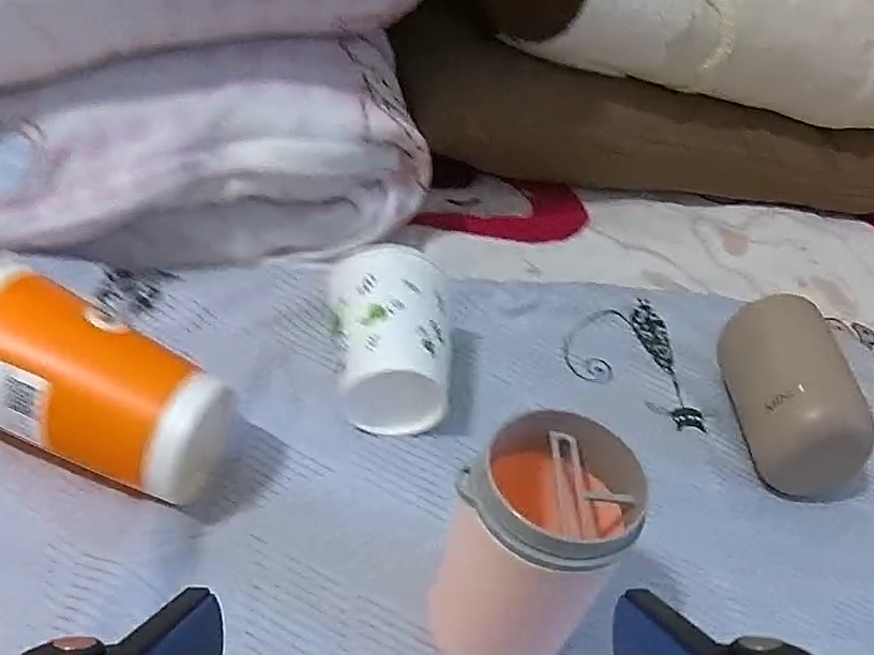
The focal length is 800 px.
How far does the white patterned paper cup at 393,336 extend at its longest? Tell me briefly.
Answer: 10.1 cm, roughly.
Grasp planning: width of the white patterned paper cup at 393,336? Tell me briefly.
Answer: Close to 5.8 cm.
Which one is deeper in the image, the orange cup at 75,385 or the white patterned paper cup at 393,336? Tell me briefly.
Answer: Probably the white patterned paper cup.
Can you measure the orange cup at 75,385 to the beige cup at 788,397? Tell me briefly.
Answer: Estimated: 36.1 cm.
